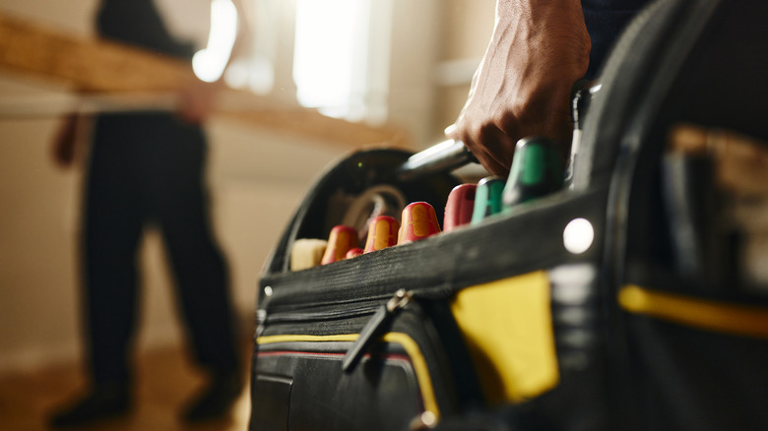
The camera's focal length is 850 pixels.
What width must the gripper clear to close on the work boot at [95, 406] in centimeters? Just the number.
10
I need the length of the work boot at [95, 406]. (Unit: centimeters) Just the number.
28
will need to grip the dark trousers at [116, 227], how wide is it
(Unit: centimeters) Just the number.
42
